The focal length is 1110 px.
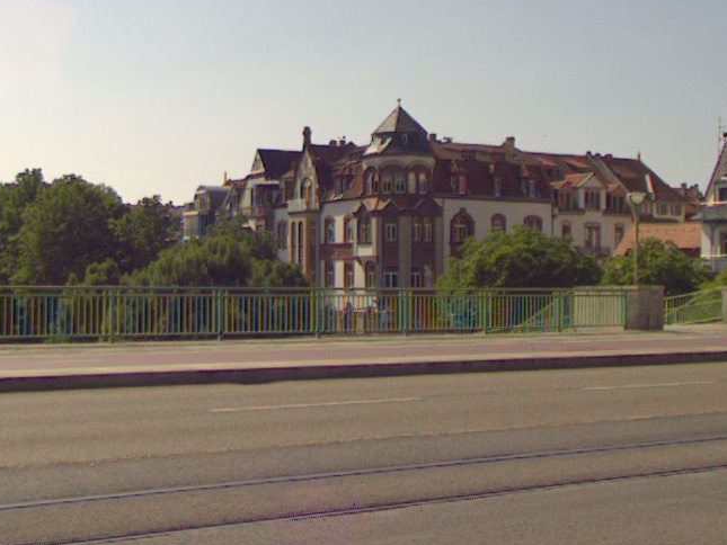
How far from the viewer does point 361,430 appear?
945 cm

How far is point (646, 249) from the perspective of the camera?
222ft

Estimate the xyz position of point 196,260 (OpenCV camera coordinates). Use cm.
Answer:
(-711, -46, 4622)

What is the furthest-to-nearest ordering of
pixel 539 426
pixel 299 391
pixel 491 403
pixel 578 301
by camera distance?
1. pixel 578 301
2. pixel 299 391
3. pixel 491 403
4. pixel 539 426

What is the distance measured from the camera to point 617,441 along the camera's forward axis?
373 inches

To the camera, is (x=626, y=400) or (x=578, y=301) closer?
(x=626, y=400)

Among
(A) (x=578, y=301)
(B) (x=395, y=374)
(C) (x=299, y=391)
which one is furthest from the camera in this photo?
(A) (x=578, y=301)

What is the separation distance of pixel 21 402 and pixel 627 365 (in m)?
10.8

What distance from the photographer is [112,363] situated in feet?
50.4

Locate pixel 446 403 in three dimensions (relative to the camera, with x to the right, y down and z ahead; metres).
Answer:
(0.88, 1.41, 12.64)

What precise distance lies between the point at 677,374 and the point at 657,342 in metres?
5.55

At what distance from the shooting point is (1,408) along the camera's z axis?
449 inches

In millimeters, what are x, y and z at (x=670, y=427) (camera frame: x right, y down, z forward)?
(2717, 1348, 10557)

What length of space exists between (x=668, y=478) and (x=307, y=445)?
2537mm

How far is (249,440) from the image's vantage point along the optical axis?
8.67 metres

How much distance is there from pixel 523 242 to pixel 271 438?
224 feet

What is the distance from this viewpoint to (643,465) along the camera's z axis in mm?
8344

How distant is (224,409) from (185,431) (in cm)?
186

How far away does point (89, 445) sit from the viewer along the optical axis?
910 cm

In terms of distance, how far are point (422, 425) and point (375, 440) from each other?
109 centimetres

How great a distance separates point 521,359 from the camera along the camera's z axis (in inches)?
799

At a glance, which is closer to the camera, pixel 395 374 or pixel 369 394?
pixel 369 394

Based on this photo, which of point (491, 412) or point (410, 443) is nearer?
point (410, 443)
